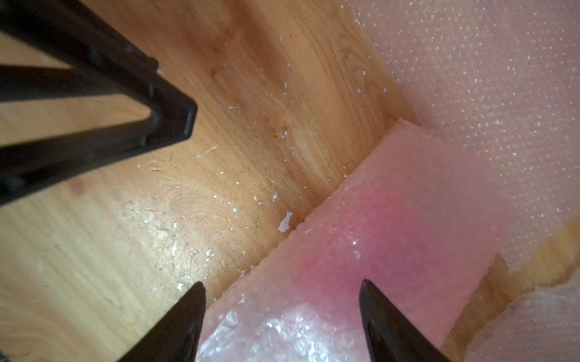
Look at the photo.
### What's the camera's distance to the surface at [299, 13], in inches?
7.4 in

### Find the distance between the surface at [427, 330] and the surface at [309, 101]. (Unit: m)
0.226 m

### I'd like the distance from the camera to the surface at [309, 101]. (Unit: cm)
19.1 cm

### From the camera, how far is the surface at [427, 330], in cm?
18.6 cm

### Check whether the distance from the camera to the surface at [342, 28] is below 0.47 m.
Yes

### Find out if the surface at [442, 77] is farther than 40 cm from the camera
No

